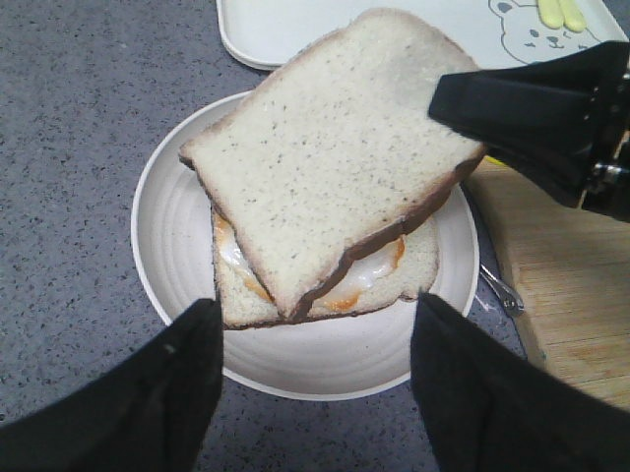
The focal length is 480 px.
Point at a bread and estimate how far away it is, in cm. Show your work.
Pixel: (329, 164)
Opposite edges: (278, 69), (411, 231)
Apparent size = √((411 - 278)² + (231 - 69)²) = 210 px
Real size ≈ 9.9 cm
Distance from the camera = focal length × real size / apparent size = 480 × 9.9 / 210 = 22.6 cm
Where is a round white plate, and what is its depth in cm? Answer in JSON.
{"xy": [345, 358], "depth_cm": 26.1}
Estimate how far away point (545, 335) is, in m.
0.28
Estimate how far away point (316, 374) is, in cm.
25.2
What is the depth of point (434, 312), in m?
0.10
